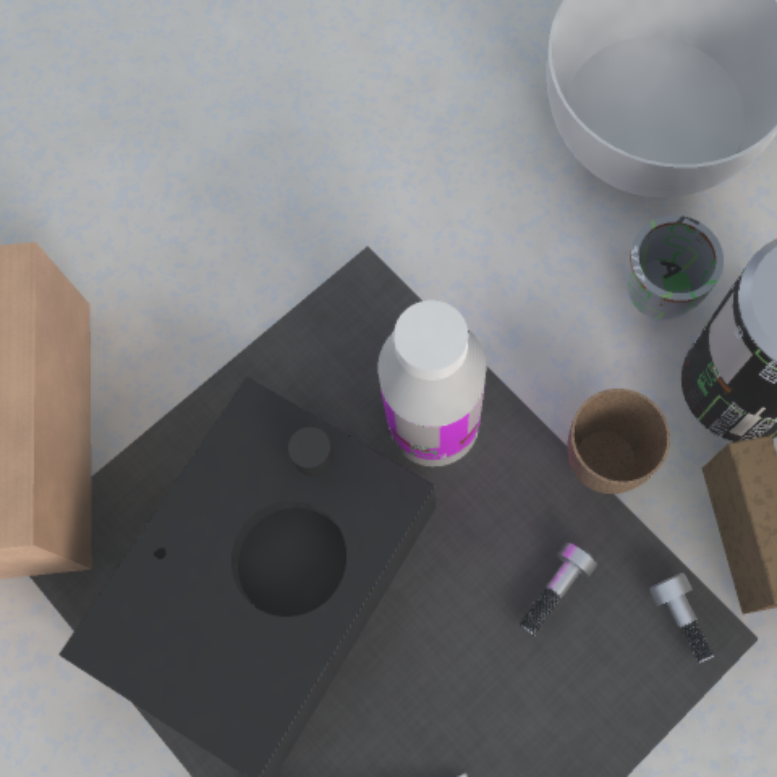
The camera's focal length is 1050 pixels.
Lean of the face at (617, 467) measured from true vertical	90°
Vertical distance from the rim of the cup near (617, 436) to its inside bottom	1.9 inches
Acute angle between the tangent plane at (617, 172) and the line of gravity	7°
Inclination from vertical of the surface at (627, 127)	90°
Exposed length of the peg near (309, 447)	0.7 inches
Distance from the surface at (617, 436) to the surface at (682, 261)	4.2 inches
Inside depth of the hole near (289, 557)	0.6 inches
